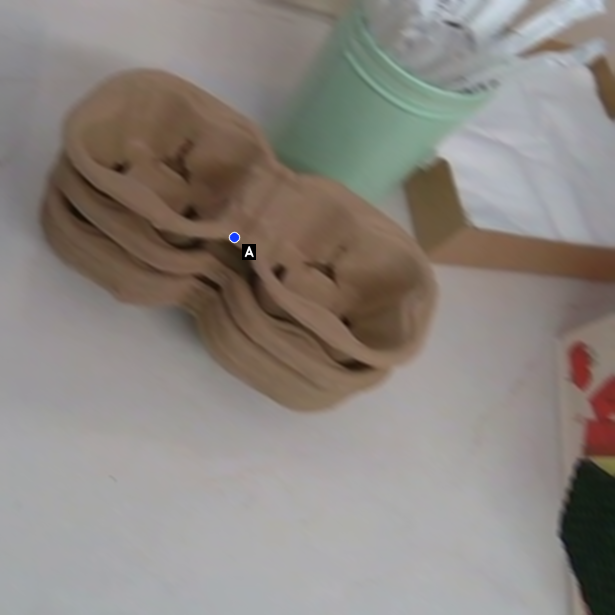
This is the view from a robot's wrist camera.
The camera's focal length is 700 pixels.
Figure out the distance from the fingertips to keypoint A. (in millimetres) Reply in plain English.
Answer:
The fingertips are 253 mm from keypoint A.
